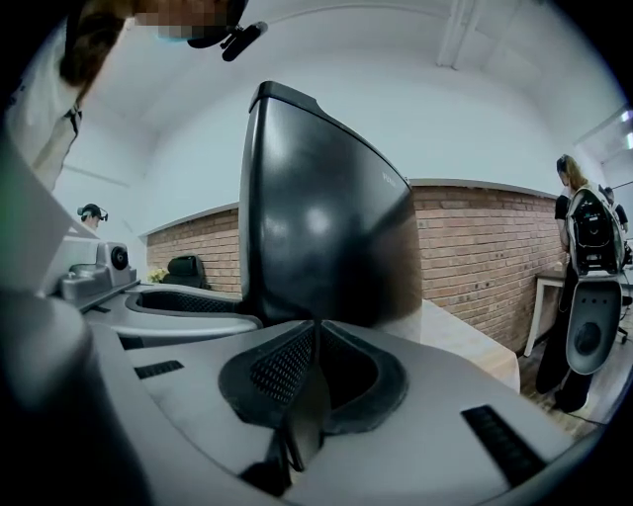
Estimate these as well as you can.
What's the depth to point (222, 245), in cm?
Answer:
I'd estimate 106.7cm.
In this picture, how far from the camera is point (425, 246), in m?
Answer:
Roughly 0.776m from the viewpoint.
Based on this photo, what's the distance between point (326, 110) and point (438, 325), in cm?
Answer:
Close to 136.3cm.
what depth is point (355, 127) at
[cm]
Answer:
About 76.9cm from the camera.
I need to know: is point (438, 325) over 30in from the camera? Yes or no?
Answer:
No.
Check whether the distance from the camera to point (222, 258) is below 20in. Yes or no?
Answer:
No.
